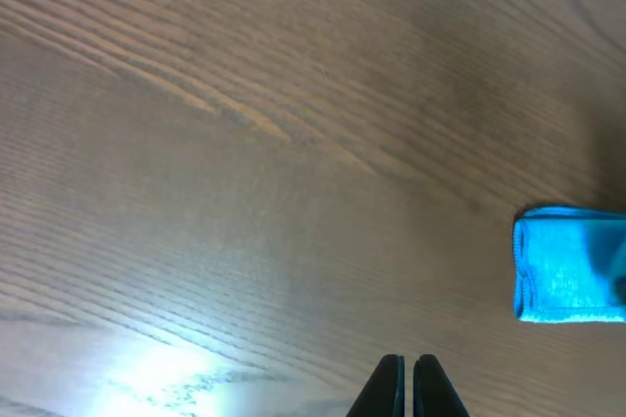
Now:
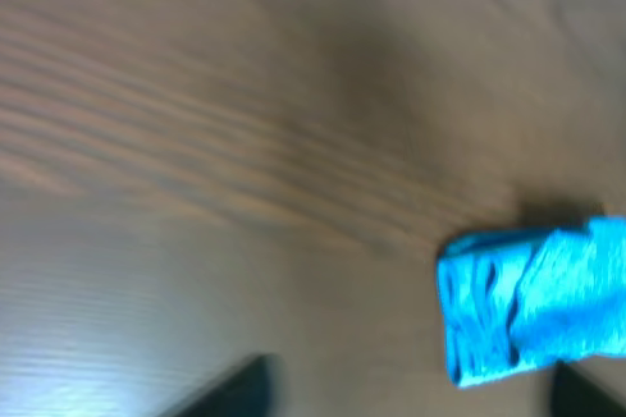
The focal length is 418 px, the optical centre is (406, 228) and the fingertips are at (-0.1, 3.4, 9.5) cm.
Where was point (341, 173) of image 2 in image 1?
[452, 146]
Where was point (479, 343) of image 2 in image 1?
[539, 289]
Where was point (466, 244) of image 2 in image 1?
[540, 213]
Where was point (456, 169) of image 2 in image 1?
[540, 155]
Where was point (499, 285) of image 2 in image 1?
[560, 249]
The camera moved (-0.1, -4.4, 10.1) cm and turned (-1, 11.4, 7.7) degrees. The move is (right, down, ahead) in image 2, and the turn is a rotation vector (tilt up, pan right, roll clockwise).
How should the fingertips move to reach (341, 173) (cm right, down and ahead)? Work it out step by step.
Same point in image 1: (452, 146)
Lens distortion: small
Corrected for the turn = (452, 146) rotated by (1, -11.4, -7.7) degrees = (357, 138)
Shift in y = 138 - 173 = -35 px
Pixels from centre = 138 - 228 = -90 px
Depth = (focal length · move down - pixels from centre · move ahead) / shift = (418 · (-4.4) - (-90) · 10.1) / (-35) = (-1839.2 - (-909)) / (-35) = -930.2 / (-35) = 26.6 cm
Right of the camera = (x - centre x) · depth / focal length = (341 - 406) · 26.6 / 418 = -4.1 cm
Down from the camera = (y - centre y) · depth / focal length = (173 - 228) · 26.6 / 418 = -3.5 cm
From the fingertips = (right, down, depth) - fingertips = (-4.1, -3.5, 26.6) - (-0.1, 3.4, 9.5) = (-4.0, -6.9, 17.1) cm
If I closed now, would that point be between the fingertips? no
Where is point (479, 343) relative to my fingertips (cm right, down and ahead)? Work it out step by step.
Same point in image 1: (539, 289)
Lens distortion: small
Corrected for the turn = (539, 289) rotated by (1, -11.4, -7.7) degrees = (458, 267)
Shift in y = 267 - 343 = -76 px
Pixels from centre = 267 - 228 = 39 px
Depth = (focal length · move down - pixels from centre · move ahead) / shift = (418 · (-4.4) - 39 · 10.1) / (-76) = (-1839.2 - 393.9) / (-76) = -2233.1 / (-76) = 29.4 cm
Right of the camera = (x - centre x) · depth / focal length = (479 - 406) · 29.4 / 418 = 5.1 cm
Down from the camera = (y - centre y) · depth / focal length = (343 - 228) · 29.4 / 418 = 8.1 cm
From the fingertips = (right, down, depth) - fingertips = (5.1, 8.1, 29.4) - (-0.1, 3.4, 9.5) = (5.2, 4.7, 19.9) cm
If I closed now, would that point be between the fingertips? no
